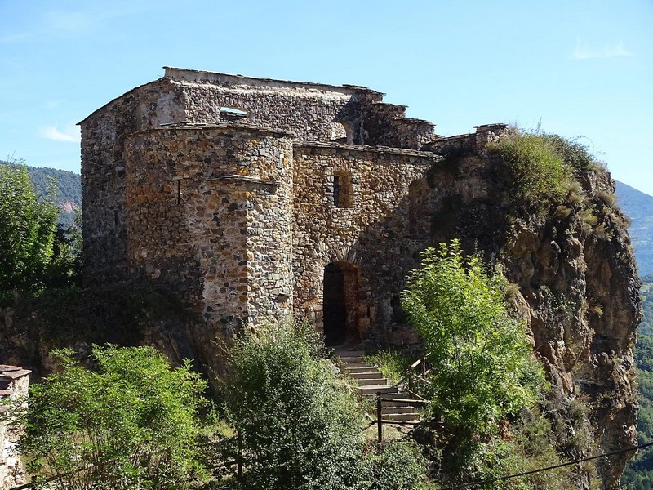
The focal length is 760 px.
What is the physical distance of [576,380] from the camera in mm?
26766

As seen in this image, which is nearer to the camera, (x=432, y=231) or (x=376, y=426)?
(x=376, y=426)

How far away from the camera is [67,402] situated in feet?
44.2

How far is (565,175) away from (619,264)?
14.8 ft

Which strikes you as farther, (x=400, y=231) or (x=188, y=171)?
(x=400, y=231)

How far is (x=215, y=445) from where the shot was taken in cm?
1541

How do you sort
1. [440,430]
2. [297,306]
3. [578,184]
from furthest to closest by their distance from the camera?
[578,184], [297,306], [440,430]

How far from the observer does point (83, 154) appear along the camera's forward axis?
24328mm

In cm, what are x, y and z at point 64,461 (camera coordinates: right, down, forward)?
(-441, 362, 1275)

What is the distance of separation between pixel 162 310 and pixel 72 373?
533cm

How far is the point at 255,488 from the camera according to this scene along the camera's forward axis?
14.7 metres

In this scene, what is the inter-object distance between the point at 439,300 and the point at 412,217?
6.73 meters

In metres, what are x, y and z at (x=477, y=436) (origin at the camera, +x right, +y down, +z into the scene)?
(3.58, 4.55, 18.05)

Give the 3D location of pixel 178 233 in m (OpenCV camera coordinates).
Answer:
(-3.76, -0.30, 19.30)

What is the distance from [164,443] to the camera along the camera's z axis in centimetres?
1366

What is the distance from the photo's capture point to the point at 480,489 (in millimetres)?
17422

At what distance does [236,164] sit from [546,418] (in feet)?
39.7

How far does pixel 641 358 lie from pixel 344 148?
57986mm

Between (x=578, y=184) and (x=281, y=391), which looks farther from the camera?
(x=578, y=184)

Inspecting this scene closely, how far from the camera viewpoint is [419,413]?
1889cm

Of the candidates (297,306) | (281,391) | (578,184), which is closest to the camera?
(281,391)

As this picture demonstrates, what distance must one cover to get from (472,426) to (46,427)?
929 cm

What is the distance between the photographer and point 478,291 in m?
18.6
